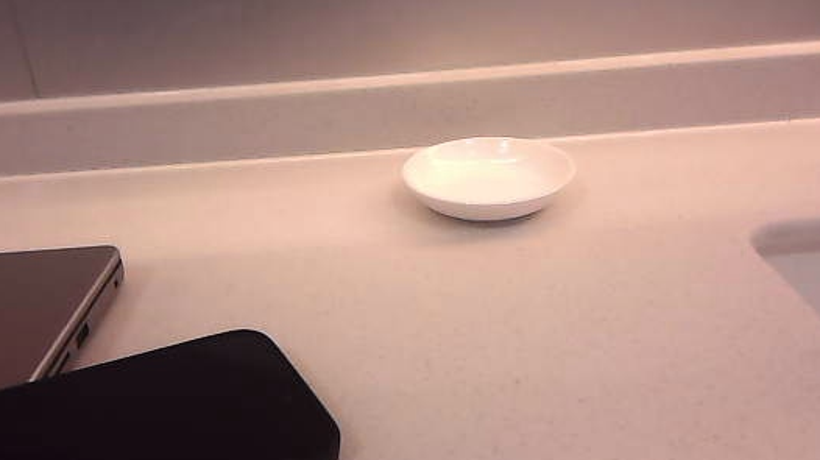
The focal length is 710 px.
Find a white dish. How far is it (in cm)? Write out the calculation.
Location: (468, 178)
Edge pixels: (404, 179), (571, 179)
Apparent size = 571 - 404 = 167 px
True size ≈ 9.8 cm
Distance = focal length × true size / apparent size = 710 × 9.8 / 167 = 41.7 cm
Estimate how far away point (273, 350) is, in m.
0.291
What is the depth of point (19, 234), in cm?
43.8
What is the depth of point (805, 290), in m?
0.324
